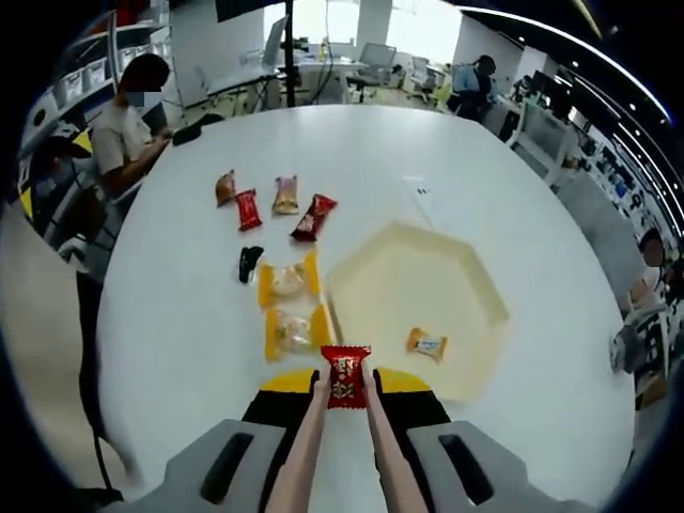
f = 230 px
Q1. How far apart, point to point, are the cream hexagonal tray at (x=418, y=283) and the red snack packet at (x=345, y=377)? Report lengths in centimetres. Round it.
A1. I'd say 17 cm.

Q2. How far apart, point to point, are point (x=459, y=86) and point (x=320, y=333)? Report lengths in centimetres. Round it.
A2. I'd say 246 cm.

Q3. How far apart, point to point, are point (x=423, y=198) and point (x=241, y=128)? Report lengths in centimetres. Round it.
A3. I'd say 50 cm.

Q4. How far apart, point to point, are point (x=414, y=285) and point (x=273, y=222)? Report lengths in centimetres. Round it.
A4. I'd say 21 cm.

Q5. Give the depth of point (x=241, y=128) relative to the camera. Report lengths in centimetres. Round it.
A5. Roughly 48 cm from the viewpoint.

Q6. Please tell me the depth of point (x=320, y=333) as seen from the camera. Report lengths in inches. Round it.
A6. I'd estimate 8 in.

